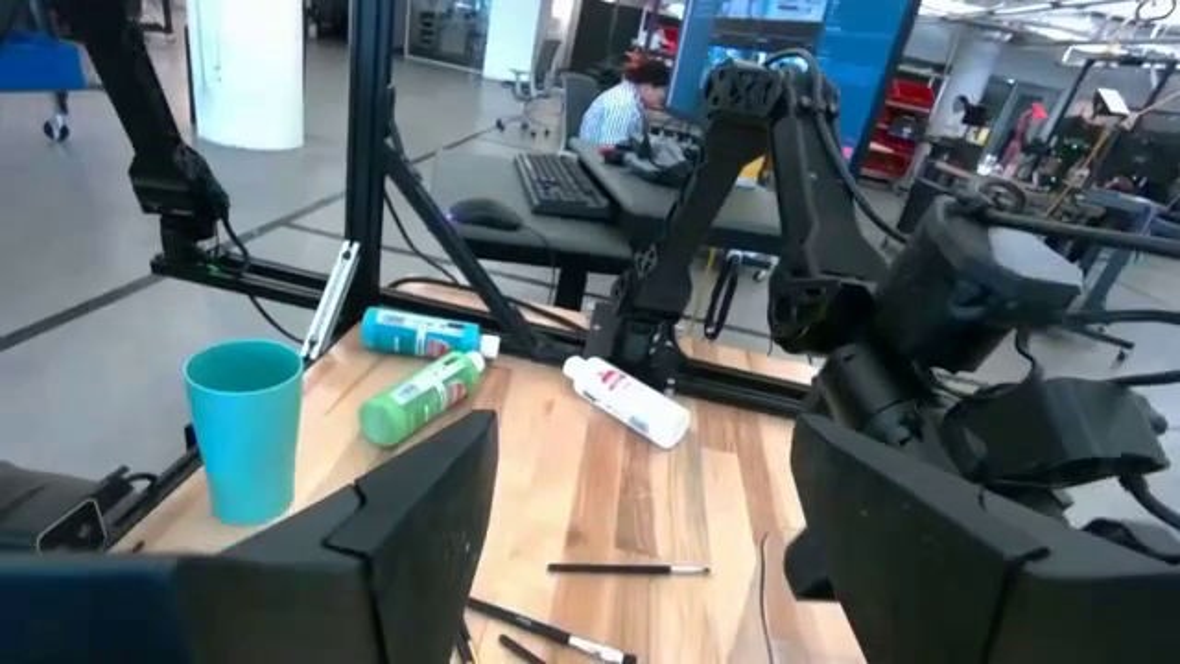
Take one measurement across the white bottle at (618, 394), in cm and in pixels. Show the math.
Physical size ≈ 16.8 cm
Endpoints: (565, 362), (683, 433)
Apparent size = sqrt((683 - 565)^2 + (433 - 362)^2) = 138 px
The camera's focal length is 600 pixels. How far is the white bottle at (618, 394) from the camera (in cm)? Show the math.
Depth = focal length * physical size / apparent size = 600 * 16.8 / 138 = 73.0 cm
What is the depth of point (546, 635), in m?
0.43
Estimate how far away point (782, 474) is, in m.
0.67
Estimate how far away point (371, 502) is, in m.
0.07
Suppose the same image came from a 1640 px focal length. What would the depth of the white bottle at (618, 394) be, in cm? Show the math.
Depth = focal length * physical size / apparent size = 1640 * 16.8 / 138 = 199.7 cm
